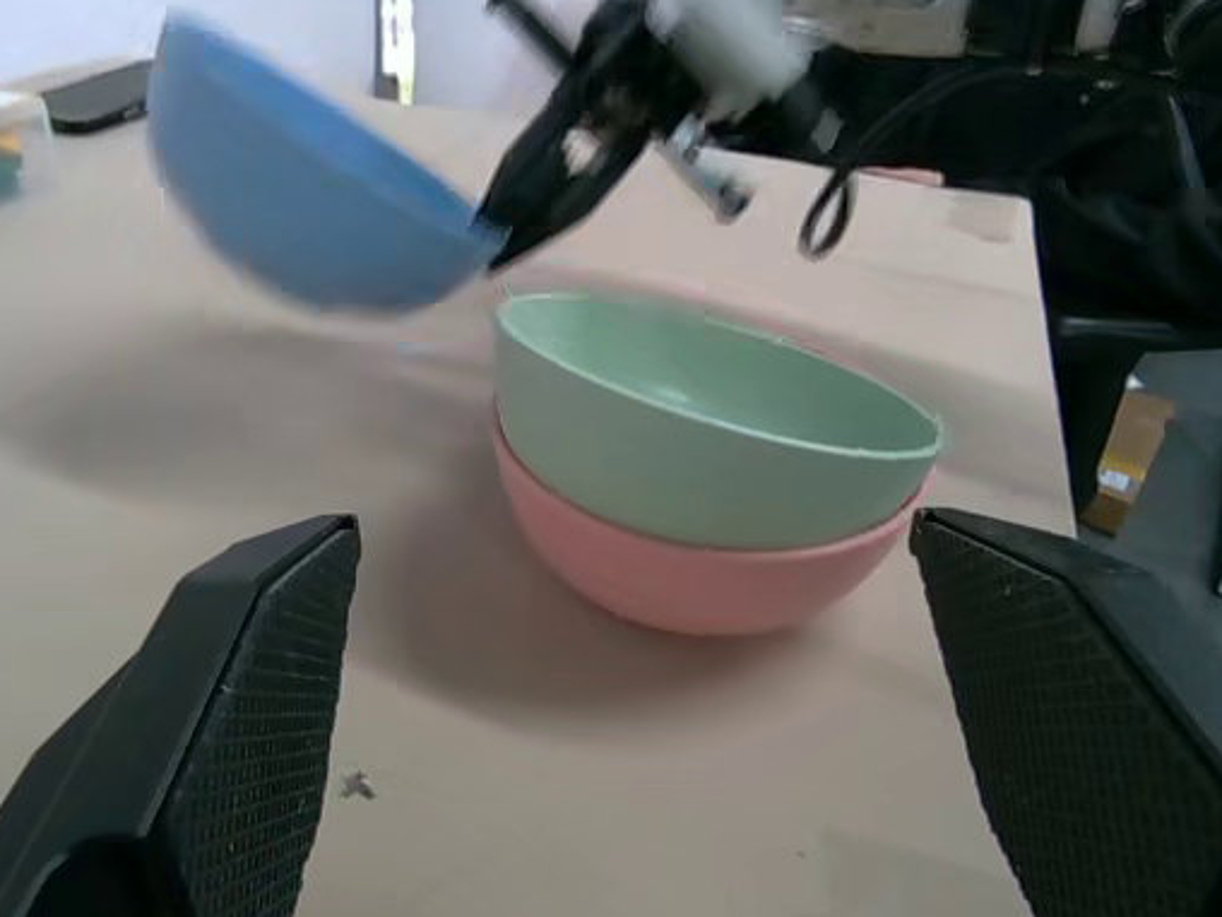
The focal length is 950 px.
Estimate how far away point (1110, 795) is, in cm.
6.7
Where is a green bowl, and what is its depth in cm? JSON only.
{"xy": [691, 427], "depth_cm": 23.5}
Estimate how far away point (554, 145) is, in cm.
34.2
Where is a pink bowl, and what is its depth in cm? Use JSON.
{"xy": [568, 540], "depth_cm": 26.9}
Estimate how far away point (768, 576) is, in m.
0.253
